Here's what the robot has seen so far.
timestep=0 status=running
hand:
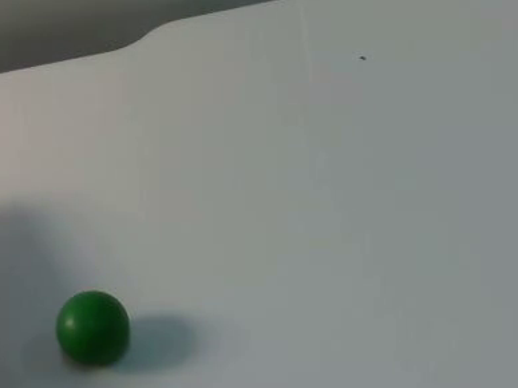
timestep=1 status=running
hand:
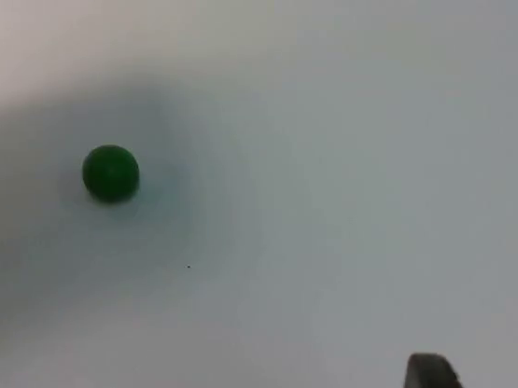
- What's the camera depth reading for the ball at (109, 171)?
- Roughly 43.5 cm from the viewpoint.
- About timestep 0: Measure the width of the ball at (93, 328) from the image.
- I'd put it at 4.3 cm.
